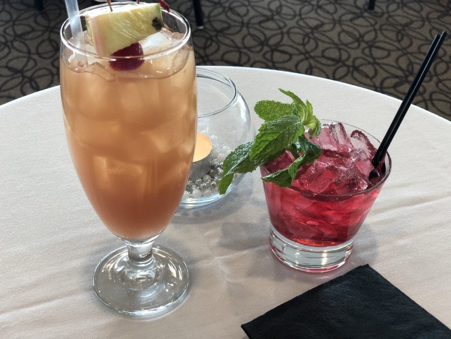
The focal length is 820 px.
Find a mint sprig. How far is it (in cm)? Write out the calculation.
Position in the image: (276, 142)
Opposite edges: (219, 191), (312, 109)
Span in the image = √((312 - 219)² + (191 - 109)²) = 124 px
Physical span ≈ 8.5 cm
Distance from the camera = focal length · physical span / span in the image = 820 · 8.5 / 124 = 56.2 cm
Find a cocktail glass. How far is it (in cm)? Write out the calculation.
Position in the image: (134, 156)
Opposite edges: (120, 2), (141, 314)
Span in the image = √((141 - 120)² + (314 - 2)²) = 313 px
Physical span ≈ 19.7 cm
Distance from the camera = focal length · physical span / span in the image = 820 · 19.7 / 313 = 51.6 cm
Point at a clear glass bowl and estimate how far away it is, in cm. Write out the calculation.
Position in the image: (221, 134)
Opposite edges: (205, 204), (225, 76)
Span in the image = √((225 - 205)² + (204 - 76)²) = 130 px
Physical span ≈ 10.4 cm
Distance from the camera = focal length · physical span / span in the image = 820 · 10.4 / 130 = 65.6 cm
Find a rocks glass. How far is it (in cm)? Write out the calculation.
Position in the image: (321, 213)
Opposite edges: (282, 261), (378, 142)
Span in the image = √((378 - 282)² + (261 - 142)²) = 153 px
Physical span ≈ 10.8 cm
Distance from the camera = focal length · physical span / span in the image = 820 · 10.8 / 153 = 57.9 cm
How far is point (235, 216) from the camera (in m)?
0.628
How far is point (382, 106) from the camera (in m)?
0.736
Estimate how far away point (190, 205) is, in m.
0.635
